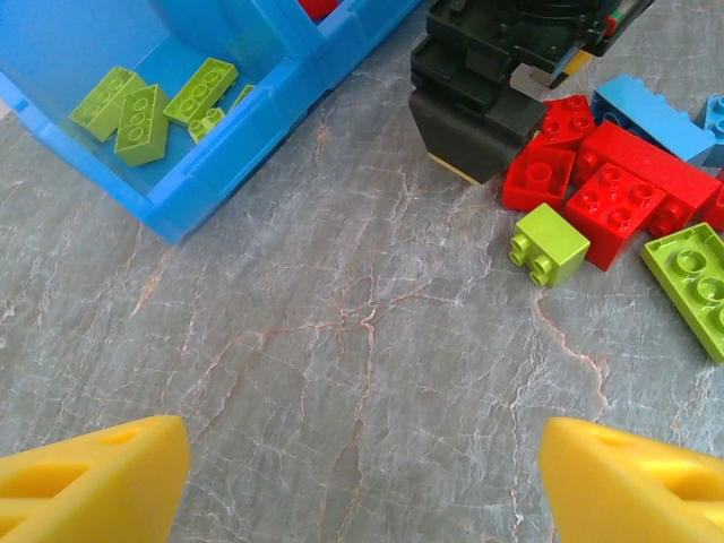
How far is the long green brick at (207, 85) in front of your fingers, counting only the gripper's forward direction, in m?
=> Around 0.326 m to go.
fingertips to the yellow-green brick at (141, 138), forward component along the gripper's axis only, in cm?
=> Around 28.5 cm forward.
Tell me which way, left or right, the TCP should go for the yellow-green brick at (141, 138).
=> Pretty sure it's left.
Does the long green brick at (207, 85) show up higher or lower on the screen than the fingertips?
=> In the image, the long green brick at (207, 85) appears higher than the fingertips.
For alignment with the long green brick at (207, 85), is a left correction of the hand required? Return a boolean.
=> True
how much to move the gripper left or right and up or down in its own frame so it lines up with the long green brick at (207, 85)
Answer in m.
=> Move 0.130 m left and 0.052 m up.
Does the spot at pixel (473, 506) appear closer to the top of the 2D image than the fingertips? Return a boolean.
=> False.
